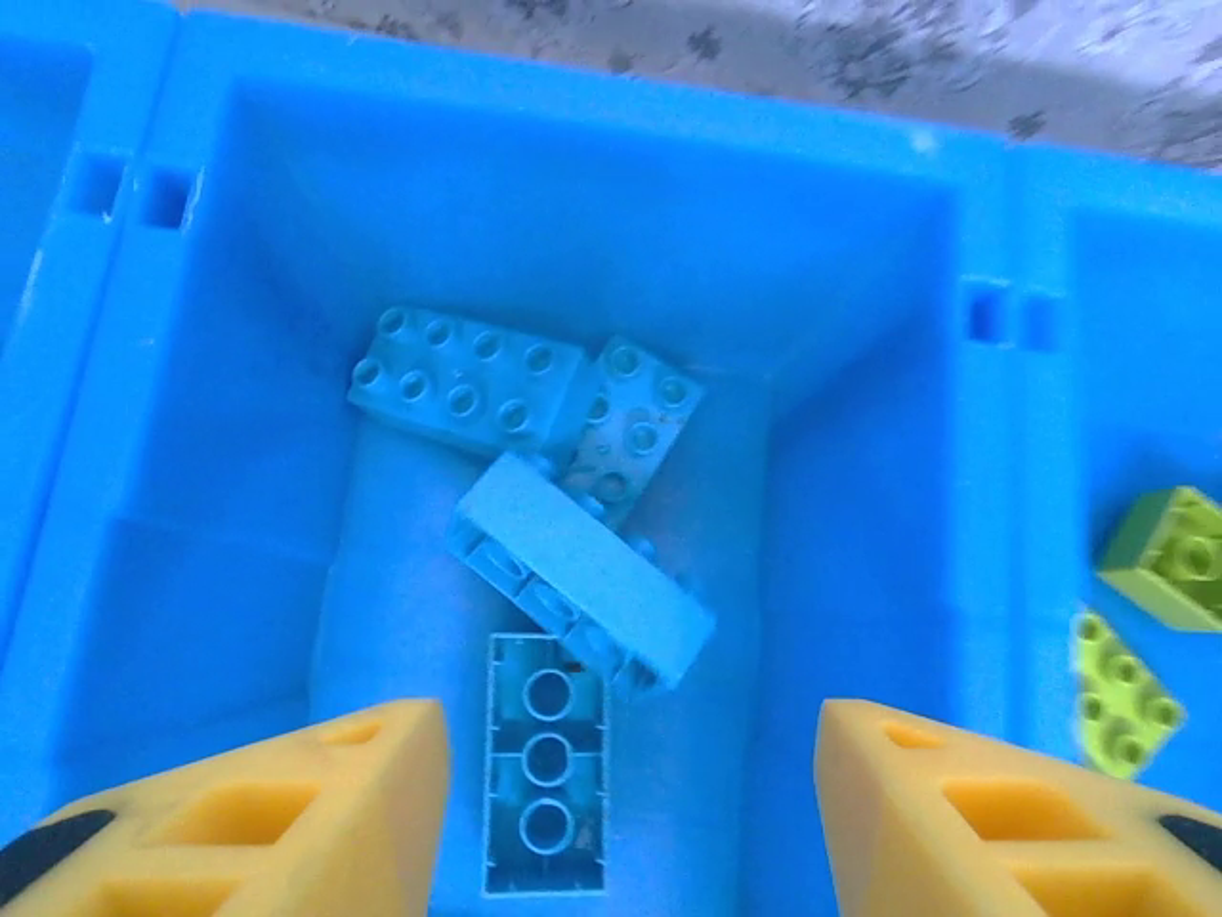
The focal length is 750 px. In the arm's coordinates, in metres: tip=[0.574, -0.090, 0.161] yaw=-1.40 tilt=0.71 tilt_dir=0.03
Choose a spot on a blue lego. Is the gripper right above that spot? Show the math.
Blue lego: at (592, 591)
Spot straight below the gripper: (582, 697)
Gap right in the picture ~ 0.000 m
Gap up in the picture ~ 0.025 m
Picture right, in the arm's axes = (cos(yaw), sin(yaw)) = (cos(-1.40), sin(-1.40)) = (0.170, -0.985)
Picture up, in the arm's axes = (-sin(yaw), cos(yaw)) = (0.985, 0.170)
Move = gap right * picture right + gap up * picture up = 0.000 * (0.170, -0.985) + 0.025 * (0.985, 0.170) = (0.025, 0.004) m
Target = tip + move = (0.574, -0.090) + (0.025, 0.004) = (0.599, -0.086) m
Length of the move = sqrt(0.025**2 + 0.004**2) = 0.025 m
Lined up (within 0.02 m)? 0.025 >= 0.02, so no
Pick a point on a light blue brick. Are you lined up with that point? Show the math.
Light blue brick: at (478, 386)
Spot straight below the gripper: (582, 697)
Gap right in the picture ~ -0.029 m
Gap up in the picture ~ 0.079 m
Picture right, in the arm's axes = (cos(yaw), sin(yaw)) = (cos(-1.40), sin(-1.40)) = (0.170, -0.985)
Picture up, in the arm's axes = (-sin(yaw), cos(yaw)) = (0.985, 0.170)
Move = gap right * picture right + gap up * picture up = -0.029 * (0.170, -0.985) + 0.079 * (0.985, 0.170) = (0.073, 0.042) m
Target = tip + move = (0.574, -0.090) + (0.073, 0.042) = (0.647, -0.048) m
Length of the move = sqrt(0.073**2 + 0.042**2) = 0.084 m
Lined up (within 0.02 m)? 0.084 >= 0.02, so no
